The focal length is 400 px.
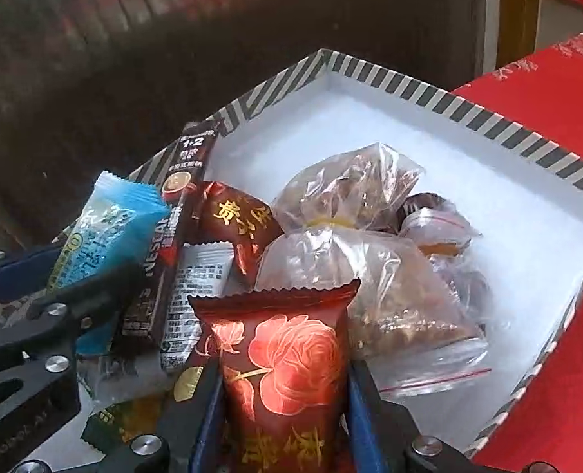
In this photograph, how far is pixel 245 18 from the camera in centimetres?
36.9

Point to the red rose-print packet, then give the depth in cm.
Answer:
[288,391], 9.8 cm

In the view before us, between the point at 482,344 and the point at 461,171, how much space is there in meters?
0.133

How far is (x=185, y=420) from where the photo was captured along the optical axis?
8.3 centimetres

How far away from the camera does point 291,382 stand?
10.0 cm

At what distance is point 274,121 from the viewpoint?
0.885ft

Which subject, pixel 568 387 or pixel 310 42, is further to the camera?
pixel 310 42

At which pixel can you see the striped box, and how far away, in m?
(513, 133), 0.187 m

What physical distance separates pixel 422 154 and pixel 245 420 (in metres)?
0.191

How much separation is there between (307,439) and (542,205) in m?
0.182

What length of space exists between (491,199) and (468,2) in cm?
49.5

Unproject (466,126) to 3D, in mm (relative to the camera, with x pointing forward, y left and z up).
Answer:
(211, -102, 67)

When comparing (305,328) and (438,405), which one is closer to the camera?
(305,328)

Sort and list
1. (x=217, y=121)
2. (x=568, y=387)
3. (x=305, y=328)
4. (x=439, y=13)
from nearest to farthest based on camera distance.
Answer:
(x=305, y=328), (x=568, y=387), (x=217, y=121), (x=439, y=13)

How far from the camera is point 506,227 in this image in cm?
18.7

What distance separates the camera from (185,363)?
0.140 meters

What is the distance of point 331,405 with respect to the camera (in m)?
0.098

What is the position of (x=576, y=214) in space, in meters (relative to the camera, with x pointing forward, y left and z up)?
(0.177, -0.156, 0.016)

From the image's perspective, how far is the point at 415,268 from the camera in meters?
0.125
